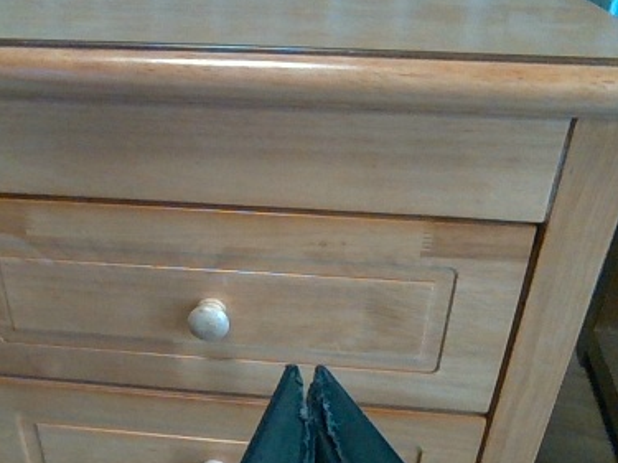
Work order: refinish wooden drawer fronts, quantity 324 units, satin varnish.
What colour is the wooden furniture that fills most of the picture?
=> The furniture is a light, yellowish brown.
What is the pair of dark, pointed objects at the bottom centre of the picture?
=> They are the fingers of the gripper.
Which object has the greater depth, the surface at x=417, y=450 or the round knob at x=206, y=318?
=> The surface at x=417, y=450
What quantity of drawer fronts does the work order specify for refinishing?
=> The work order specifies 324 units.
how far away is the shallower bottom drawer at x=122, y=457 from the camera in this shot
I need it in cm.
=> 48.9cm
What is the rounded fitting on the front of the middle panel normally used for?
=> It is normally used as a handle for pulling a drawer open.
